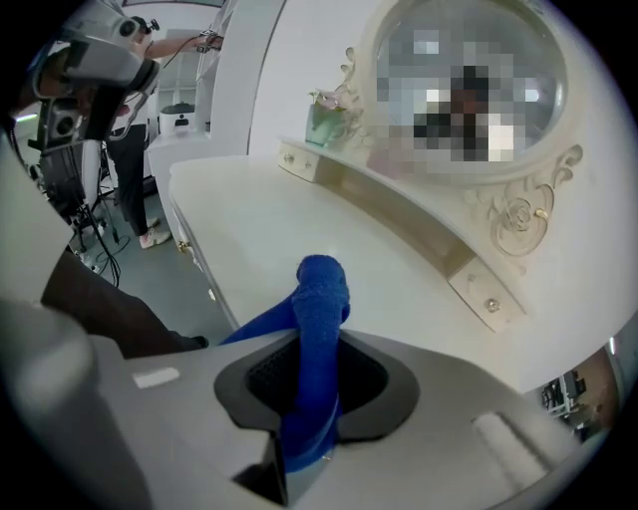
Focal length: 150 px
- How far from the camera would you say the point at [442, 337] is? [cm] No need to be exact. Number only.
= 15
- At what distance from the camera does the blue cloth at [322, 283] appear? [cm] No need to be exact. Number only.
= 10
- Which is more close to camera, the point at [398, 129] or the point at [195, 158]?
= point at [398, 129]
